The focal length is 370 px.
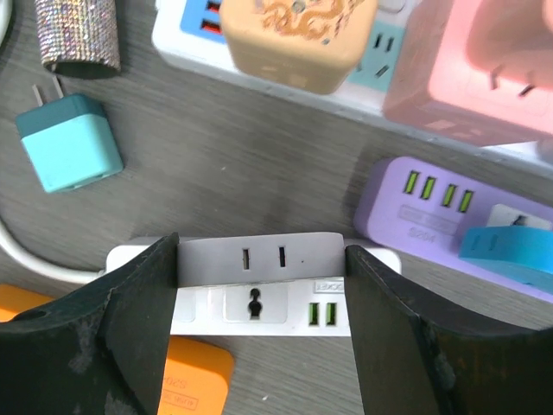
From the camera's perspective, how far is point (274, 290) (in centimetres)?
20.0

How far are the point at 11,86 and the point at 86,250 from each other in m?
0.107

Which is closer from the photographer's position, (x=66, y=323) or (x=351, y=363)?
(x=66, y=323)

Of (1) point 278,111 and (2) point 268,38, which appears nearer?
(2) point 268,38

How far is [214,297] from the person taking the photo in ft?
0.654

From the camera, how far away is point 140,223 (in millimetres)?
226

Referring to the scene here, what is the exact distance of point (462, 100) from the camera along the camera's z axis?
13.8 centimetres

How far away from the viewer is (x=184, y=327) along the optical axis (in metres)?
0.200

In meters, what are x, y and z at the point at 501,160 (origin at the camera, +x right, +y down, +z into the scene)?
(0.129, -0.027, 0.214)

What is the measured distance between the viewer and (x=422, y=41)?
0.159 metres

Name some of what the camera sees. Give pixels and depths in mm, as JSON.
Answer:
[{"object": "purple strip", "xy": [455, 212], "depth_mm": 198}, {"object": "teal plug", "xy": [69, 153], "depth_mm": 197}, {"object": "white cube plug", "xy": [261, 258], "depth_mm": 131}, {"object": "white power strip", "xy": [265, 308], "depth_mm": 201}]

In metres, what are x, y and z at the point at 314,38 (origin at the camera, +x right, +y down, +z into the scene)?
(0.014, -0.062, 0.136)

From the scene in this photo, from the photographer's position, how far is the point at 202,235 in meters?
0.227

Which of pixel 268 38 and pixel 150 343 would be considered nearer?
pixel 150 343

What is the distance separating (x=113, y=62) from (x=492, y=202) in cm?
21.6

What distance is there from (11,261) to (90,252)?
5.0cm

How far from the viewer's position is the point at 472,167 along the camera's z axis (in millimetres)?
227

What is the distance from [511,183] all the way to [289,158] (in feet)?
0.447
